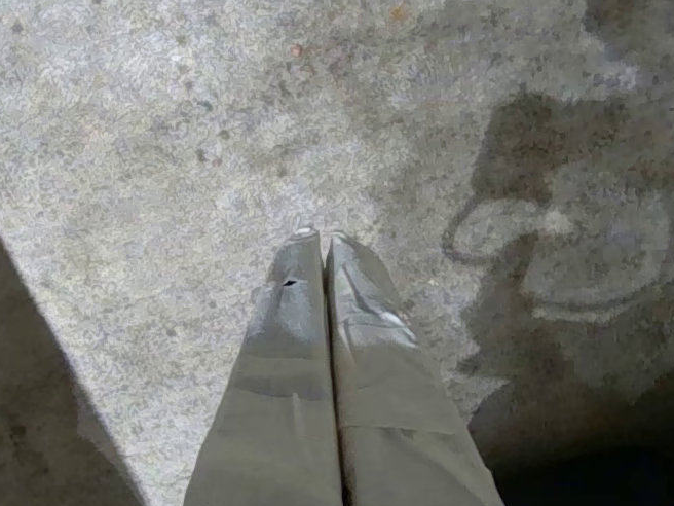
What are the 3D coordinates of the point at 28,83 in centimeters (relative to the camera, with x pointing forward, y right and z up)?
(40.7, -19.6, 10.7)

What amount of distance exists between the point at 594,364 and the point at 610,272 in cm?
7.2

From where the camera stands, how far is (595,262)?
0.469 meters

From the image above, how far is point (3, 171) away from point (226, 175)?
5.90 inches

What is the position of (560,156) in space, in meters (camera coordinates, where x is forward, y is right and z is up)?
(0.442, 0.138, 0.060)

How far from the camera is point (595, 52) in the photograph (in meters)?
0.421

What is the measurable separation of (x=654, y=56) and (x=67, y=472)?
506mm

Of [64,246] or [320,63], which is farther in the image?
[64,246]

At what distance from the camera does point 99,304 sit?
1.509 ft

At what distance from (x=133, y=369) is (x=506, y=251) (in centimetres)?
27.8

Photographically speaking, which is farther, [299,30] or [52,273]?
[52,273]

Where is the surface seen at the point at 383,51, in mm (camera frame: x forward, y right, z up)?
(412, 26, 120)

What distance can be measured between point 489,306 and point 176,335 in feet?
0.729

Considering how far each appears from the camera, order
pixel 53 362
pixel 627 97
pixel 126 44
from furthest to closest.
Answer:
pixel 53 362
pixel 627 97
pixel 126 44

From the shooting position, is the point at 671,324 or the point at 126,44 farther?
the point at 671,324

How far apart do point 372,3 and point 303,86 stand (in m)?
0.061

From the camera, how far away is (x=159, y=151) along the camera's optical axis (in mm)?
426

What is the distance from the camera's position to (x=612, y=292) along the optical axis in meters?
0.478

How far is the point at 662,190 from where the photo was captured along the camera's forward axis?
45.4 cm

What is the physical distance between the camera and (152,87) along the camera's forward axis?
412 mm

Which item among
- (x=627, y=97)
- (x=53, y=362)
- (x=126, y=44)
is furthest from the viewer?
(x=53, y=362)

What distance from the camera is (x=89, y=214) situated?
437 millimetres

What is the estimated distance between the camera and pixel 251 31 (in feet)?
1.324
